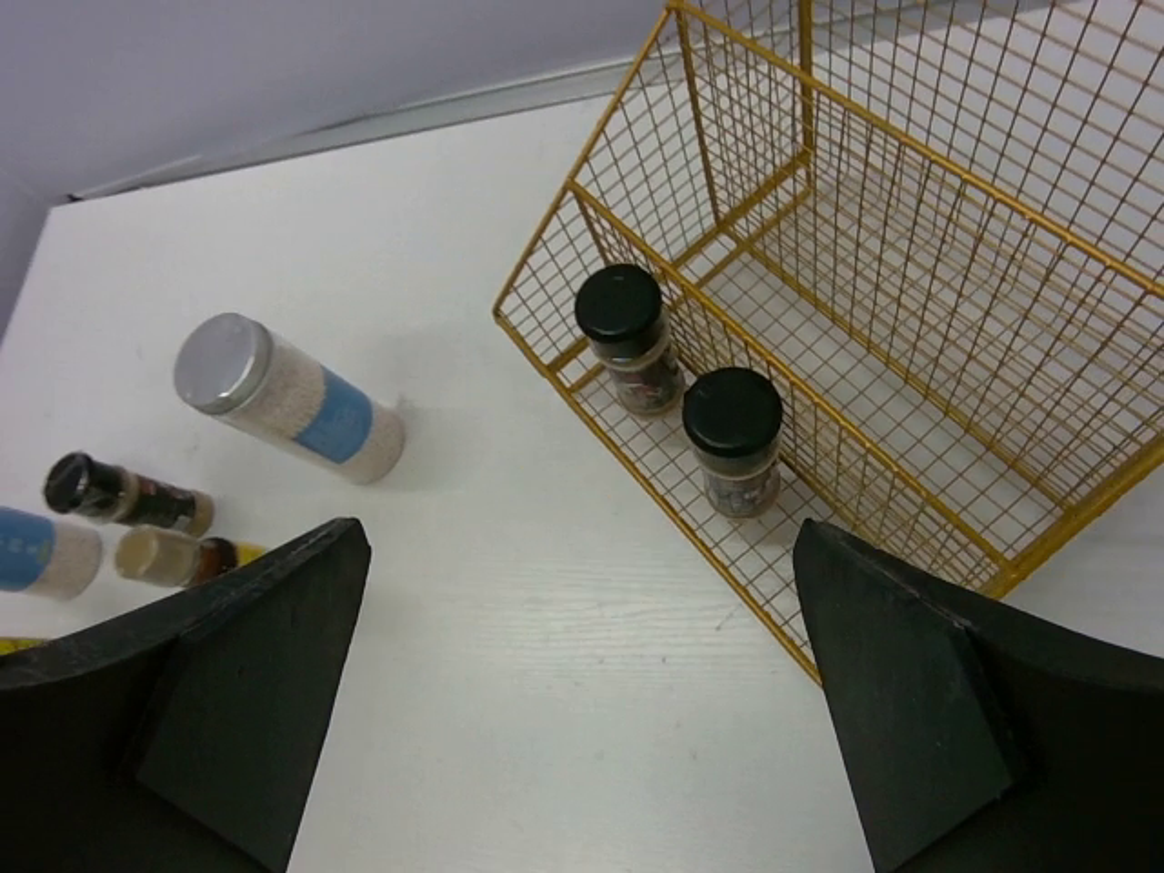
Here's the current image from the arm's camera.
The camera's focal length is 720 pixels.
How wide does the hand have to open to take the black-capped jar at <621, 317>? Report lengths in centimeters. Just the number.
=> 3.5
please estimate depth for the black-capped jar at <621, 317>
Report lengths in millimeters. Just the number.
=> 323
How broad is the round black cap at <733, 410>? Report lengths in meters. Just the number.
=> 0.040
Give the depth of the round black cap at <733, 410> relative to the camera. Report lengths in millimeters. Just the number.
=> 292
